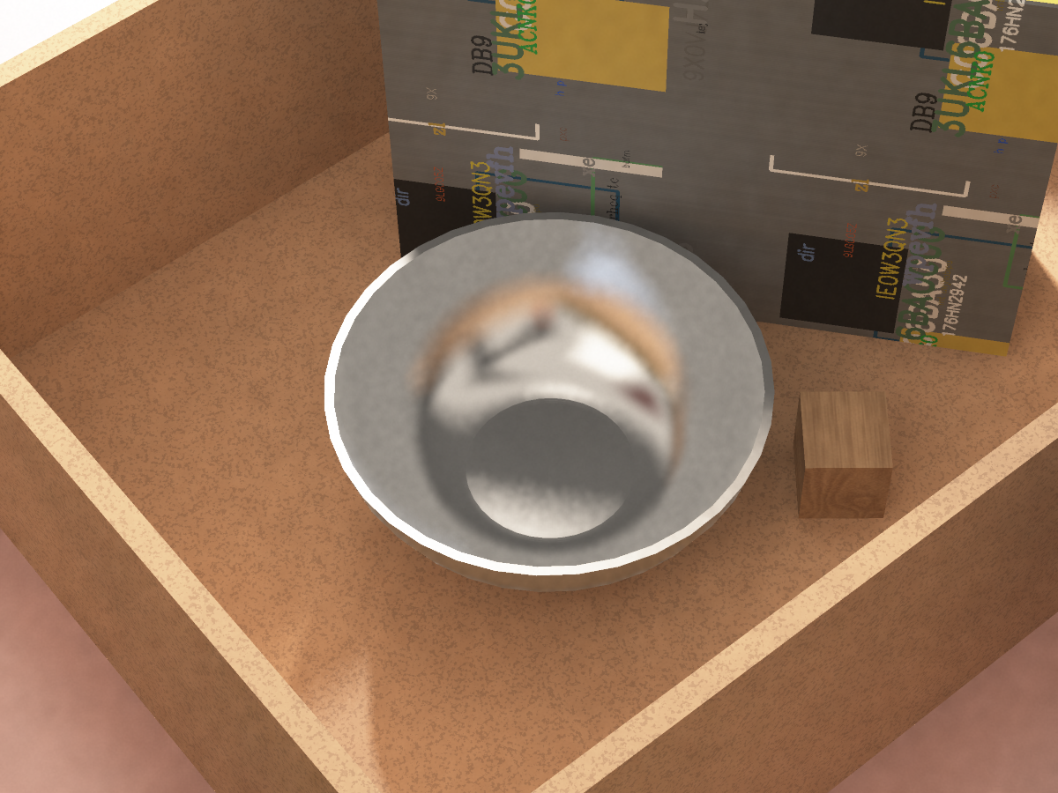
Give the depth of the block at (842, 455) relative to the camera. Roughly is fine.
The camera is 75 cm from the block at (842, 455).
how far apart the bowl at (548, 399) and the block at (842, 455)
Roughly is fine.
I get 10 cm.
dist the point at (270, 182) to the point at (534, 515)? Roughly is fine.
16 cm
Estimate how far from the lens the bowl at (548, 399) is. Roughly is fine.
Roughly 79 cm.
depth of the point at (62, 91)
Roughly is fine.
I'd estimate 74 cm.
